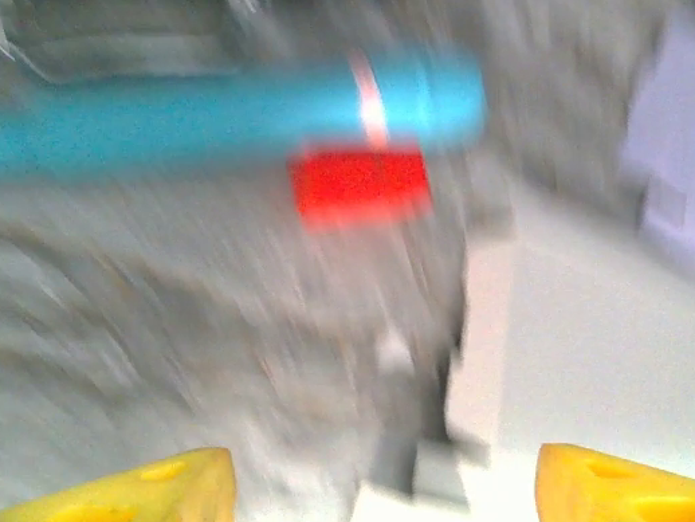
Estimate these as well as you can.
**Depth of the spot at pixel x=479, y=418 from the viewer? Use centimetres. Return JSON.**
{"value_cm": 26.7}

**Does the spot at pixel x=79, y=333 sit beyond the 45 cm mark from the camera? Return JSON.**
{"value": false}

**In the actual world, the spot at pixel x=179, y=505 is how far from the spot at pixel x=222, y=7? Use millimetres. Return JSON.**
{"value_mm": 250}

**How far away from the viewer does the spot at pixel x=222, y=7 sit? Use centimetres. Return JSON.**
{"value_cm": 26.2}

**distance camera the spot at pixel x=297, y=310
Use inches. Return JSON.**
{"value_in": 10.2}

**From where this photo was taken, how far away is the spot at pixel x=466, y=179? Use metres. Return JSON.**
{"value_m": 0.306}

